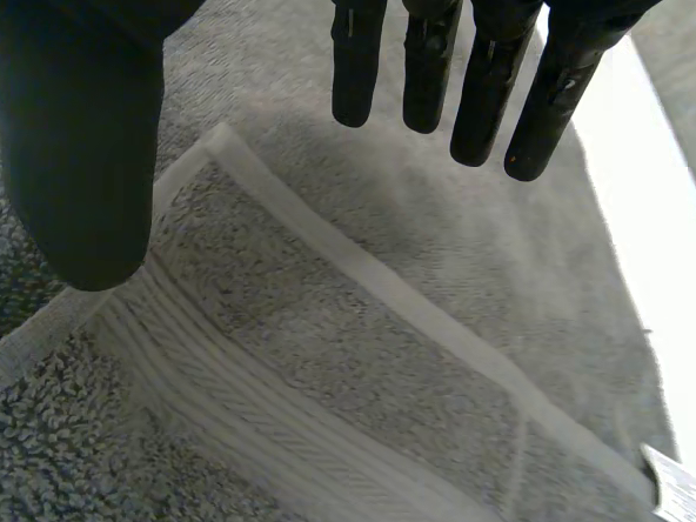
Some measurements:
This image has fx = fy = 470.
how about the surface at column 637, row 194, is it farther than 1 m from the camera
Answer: No
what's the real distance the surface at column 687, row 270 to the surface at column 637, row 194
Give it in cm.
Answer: 9.3 cm
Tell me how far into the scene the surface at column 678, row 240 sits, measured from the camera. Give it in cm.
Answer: 48.3 cm
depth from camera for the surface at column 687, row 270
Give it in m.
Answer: 0.469 m
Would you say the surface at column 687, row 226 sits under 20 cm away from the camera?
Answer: No
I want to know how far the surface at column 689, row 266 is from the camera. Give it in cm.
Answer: 47.7 cm
